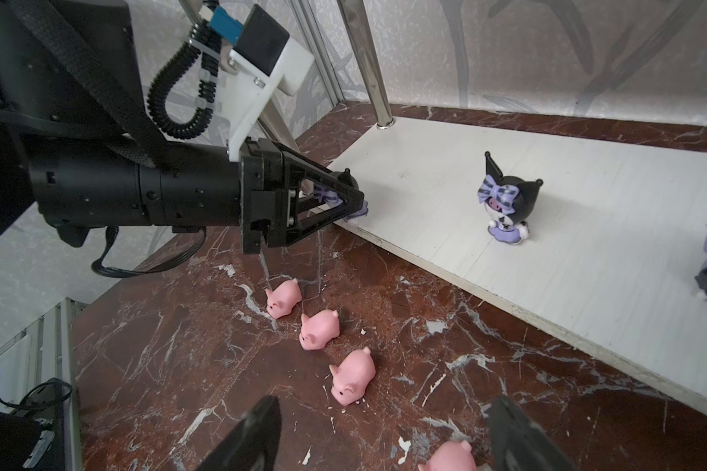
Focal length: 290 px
**Treated as a south-up map, would the pig at x=353, y=375 lie to the south of the black-and-lilac horned figurine at x=508, y=195?
A: no B: yes**
A

**Would moving the pig at x=353, y=375 a bit to the left, as the camera sees it, bring it sideways closer to the black-and-lilac horned figurine at x=508, y=195?
A: no B: yes**
A

**Which is horizontally closer to the left edge of the image, the pig at x=353, y=375 or the black-and-lilac horned figurine at x=508, y=195?
A: the black-and-lilac horned figurine B: the pig**
B

